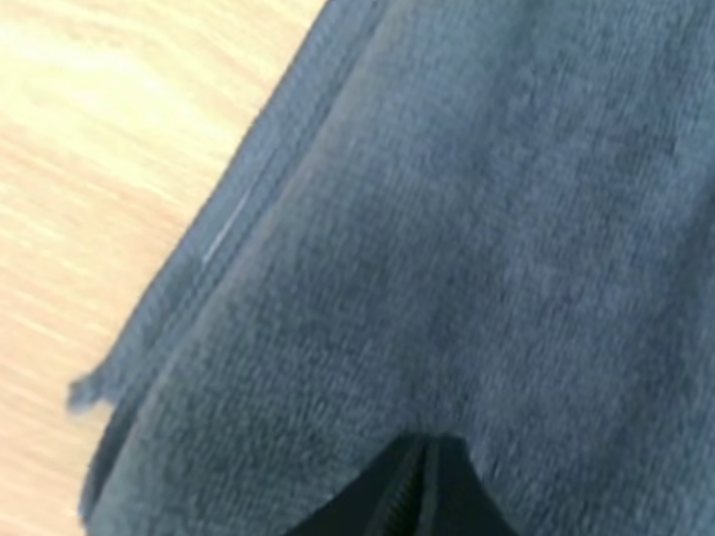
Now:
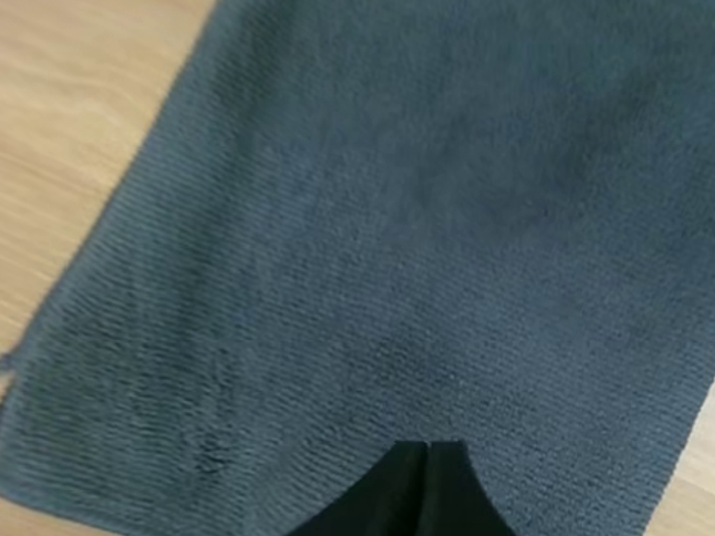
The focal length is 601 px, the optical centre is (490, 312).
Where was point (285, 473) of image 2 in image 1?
out of view
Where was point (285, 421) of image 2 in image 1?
out of view
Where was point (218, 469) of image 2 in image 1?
out of view
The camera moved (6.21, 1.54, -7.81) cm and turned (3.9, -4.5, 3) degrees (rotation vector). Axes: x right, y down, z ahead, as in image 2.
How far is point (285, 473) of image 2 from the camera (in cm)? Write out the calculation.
Same point in image 1: out of view, so can't triangulate
Depth ≈ 18.4 cm
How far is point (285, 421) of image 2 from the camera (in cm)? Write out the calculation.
Same point in image 1: out of view, so can't triangulate
Depth ≈ 18.6 cm
